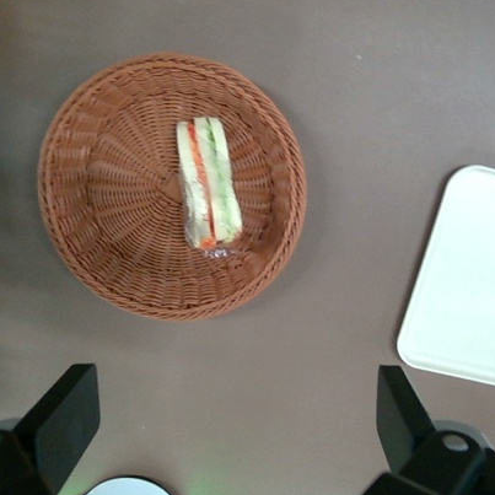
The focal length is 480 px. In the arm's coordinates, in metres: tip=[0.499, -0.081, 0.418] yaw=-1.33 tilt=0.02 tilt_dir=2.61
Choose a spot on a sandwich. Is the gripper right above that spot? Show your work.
Sandwich: at (213, 206)
Going straight down, the gripper lands at: (269, 201)
Offset right in the picture ≈ -0.061 m
Offset up in the picture ≈ 0.000 m
Picture right, in the arm's axes = (cos(yaw), sin(yaw)) = (cos(-1.33), sin(-1.33)) = (0.238, -0.971)
Picture up, in the arm's axes = (-sin(yaw), cos(yaw)) = (0.971, 0.238)
Move = offset right * picture right + offset up * picture up = -0.061 * (0.238, -0.971) + 0.000 * (0.971, 0.238) = (-0.015, 0.059) m
Goal = tip + move = (0.499, -0.081) + (-0.015, 0.059) = (0.484, -0.022) m
Distance to move = sqrt((-0.015)^2 + 0.059^2) = 0.061 m
Lined up (within 0.02 m)? 0.061 >= 0.02, so no
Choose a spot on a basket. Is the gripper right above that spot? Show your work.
Basket: at (111, 205)
Going straight down, the gripper lands at: (269, 201)
Offset right in the picture ≈ -0.189 m
Offset up in the picture ≈ -0.002 m
Picture right, in the arm's axes = (cos(yaw), sin(yaw)) = (cos(-1.33), sin(-1.33)) = (0.238, -0.971)
Picture up, in the arm's axes = (-sin(yaw), cos(yaw)) = (0.971, 0.238)
Move = offset right * picture right + offset up * picture up = -0.189 * (0.238, -0.971) + (-0.002) * (0.971, 0.238) = (-0.047, 0.183) m
Goal = tip + move = (0.499, -0.081) + (-0.047, 0.183) = (0.452, 0.102) m
Distance to move = sqrt((-0.047)^2 + 0.183^2) = 0.189 m
Lined up (within 0.02 m)? 0.189 >= 0.02, so no
